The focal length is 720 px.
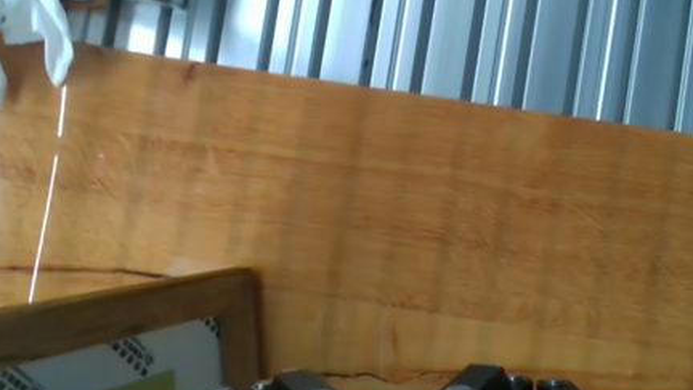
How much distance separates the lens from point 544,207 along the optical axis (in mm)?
546

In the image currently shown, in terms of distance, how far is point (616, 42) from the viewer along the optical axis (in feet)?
1.802

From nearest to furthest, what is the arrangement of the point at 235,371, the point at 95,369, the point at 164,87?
the point at 95,369, the point at 235,371, the point at 164,87

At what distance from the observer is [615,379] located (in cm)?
53.7

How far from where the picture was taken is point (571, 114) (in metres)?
0.550

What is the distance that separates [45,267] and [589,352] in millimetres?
415

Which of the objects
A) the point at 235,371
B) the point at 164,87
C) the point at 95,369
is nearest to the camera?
the point at 95,369

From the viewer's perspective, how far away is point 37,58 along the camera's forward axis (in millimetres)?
574

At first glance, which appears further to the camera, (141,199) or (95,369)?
(141,199)

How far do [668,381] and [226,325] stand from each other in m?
0.330

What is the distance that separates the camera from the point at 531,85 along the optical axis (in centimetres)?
55.2

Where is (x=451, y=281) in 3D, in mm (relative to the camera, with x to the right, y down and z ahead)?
(80, 66, 549)

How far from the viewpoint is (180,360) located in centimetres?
49.2

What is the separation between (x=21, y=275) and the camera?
1.873ft

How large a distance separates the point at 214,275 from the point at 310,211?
0.088m

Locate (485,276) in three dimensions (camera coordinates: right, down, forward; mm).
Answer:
(106, 62, 547)

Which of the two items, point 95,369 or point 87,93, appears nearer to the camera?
point 95,369

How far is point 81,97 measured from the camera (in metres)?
0.572

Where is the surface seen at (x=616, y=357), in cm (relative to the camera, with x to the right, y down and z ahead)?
(20.4, 12.2, 53.8)

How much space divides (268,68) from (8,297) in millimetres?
260

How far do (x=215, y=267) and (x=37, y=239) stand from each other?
0.135 meters

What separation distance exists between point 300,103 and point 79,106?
16.8cm
